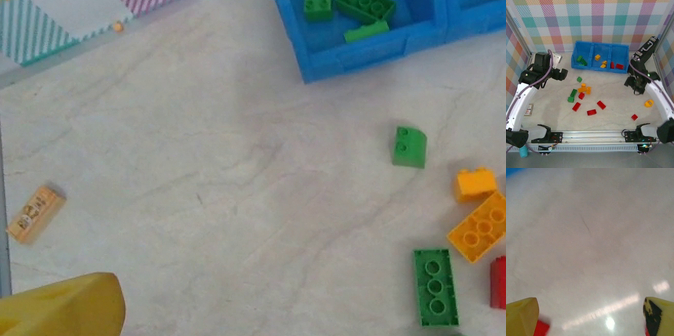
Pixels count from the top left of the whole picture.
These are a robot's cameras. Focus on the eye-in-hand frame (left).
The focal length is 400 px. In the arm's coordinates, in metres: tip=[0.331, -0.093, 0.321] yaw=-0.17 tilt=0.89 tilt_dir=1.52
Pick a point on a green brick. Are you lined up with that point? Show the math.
Green brick: pixel (435, 286)
Spot straight below the gripper: (363, 315)
Offset right in the image ≈ 0.064 m
Offset up in the image ≈ 0.021 m
Image right, in the arm's axes = (cos(yaw), sin(yaw)) = (cos(-0.17), sin(-0.17)) = (0.986, -0.169)
Image up, in the arm's axes = (-sin(yaw), cos(yaw)) = (0.169, 0.986)
Move = offset right · image right + offset up · image up = 0.064 · (0.986, -0.169) + 0.021 · (0.169, 0.986) = (0.067, 0.010) m
Goal = tip + move = (0.331, -0.093) + (0.067, 0.010) = (0.398, -0.083) m
Length of the move = √(0.067² + 0.010²) = 0.068 m
Lined up (within 0.02 m)? 0.068 ≥ 0.02, so no
